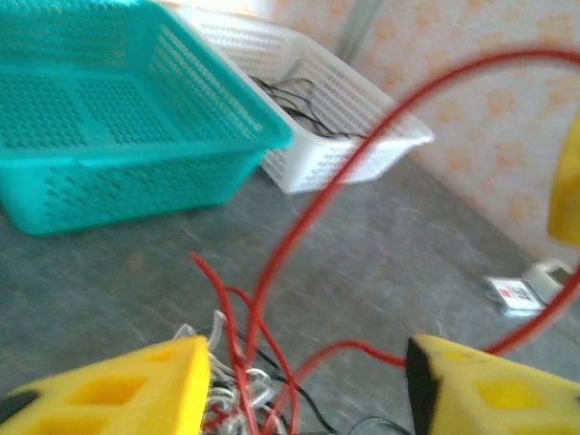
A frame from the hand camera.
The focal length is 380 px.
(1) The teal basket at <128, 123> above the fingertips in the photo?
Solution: yes
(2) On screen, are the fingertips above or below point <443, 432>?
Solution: above
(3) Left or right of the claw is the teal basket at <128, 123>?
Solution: left
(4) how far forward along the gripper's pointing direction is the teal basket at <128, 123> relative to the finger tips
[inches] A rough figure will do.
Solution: 15 inches
